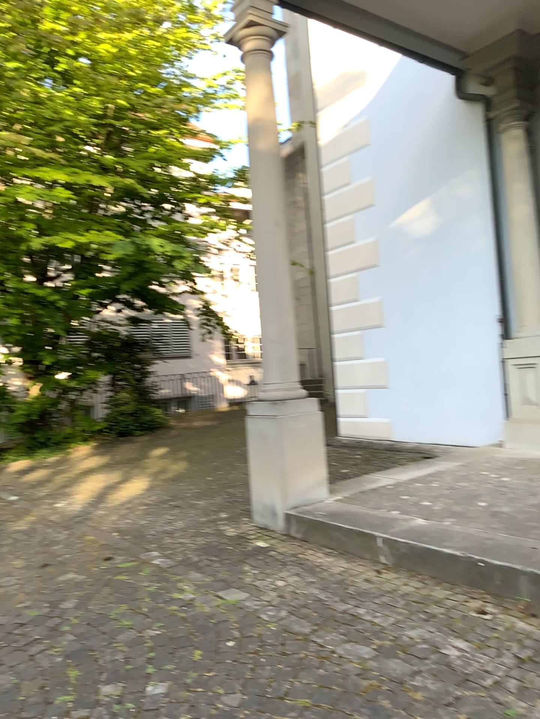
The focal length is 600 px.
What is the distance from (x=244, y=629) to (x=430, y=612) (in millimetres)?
844

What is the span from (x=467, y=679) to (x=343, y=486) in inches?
102

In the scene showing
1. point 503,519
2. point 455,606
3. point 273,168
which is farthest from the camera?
point 273,168

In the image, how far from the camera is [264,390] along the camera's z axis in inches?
173

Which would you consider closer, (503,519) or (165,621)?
(165,621)

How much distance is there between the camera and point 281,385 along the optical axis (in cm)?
440

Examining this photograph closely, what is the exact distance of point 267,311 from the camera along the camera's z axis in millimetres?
4469

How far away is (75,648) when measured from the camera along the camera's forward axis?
8.87 feet

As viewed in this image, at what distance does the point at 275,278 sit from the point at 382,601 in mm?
2398

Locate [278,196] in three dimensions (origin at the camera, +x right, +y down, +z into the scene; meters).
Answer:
(0.07, -1.16, 4.48)

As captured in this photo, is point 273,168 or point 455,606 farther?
point 273,168

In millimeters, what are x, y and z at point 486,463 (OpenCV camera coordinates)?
(1813, 932, 4980)

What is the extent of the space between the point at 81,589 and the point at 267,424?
1.60 metres

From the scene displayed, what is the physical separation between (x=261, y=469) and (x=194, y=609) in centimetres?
143

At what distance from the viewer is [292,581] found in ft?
10.6

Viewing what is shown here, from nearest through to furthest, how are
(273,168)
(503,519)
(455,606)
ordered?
(455,606), (503,519), (273,168)

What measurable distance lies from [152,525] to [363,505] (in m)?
1.66

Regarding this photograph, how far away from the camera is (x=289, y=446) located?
4.28 m

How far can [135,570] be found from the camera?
364 centimetres

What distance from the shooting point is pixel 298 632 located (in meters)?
2.63

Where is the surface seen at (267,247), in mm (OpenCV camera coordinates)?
(-12, -782, 4469)

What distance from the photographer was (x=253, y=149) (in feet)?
14.8
